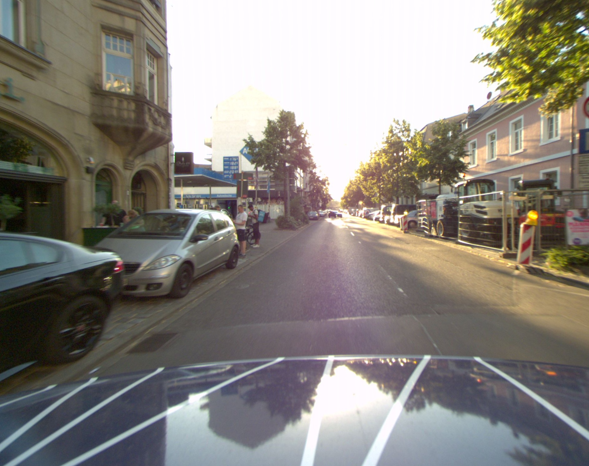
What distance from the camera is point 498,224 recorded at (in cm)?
989

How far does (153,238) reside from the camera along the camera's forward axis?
6885 mm

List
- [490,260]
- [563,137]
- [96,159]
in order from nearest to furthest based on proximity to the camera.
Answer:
1. [490,260]
2. [96,159]
3. [563,137]

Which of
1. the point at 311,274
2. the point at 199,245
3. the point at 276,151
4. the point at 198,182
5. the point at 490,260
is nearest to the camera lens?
the point at 199,245

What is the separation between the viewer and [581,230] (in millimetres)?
5823

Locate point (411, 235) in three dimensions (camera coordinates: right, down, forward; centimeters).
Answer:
(726, 16, 1661)

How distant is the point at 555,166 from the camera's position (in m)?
13.6

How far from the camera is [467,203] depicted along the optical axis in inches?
414

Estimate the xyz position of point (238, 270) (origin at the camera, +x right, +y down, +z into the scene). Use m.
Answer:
(-1.49, 1.04, 8.38)

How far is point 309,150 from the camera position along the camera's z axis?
22.9 metres

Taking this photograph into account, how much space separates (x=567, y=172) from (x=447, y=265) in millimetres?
11769

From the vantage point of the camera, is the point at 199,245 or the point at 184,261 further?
the point at 199,245

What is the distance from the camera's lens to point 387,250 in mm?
10979

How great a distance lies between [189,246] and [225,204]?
45089mm

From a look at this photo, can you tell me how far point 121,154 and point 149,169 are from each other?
183 cm

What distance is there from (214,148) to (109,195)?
146 ft

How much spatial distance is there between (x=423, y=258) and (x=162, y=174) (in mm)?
11291

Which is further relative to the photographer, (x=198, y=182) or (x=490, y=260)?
(x=198, y=182)

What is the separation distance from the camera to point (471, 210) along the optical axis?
35.8 ft

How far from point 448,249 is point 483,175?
1460 cm

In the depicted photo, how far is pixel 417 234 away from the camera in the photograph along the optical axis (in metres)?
16.8

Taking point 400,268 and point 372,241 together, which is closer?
point 400,268

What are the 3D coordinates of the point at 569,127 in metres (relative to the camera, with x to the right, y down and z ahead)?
(14.28, -5.41, 12.57)
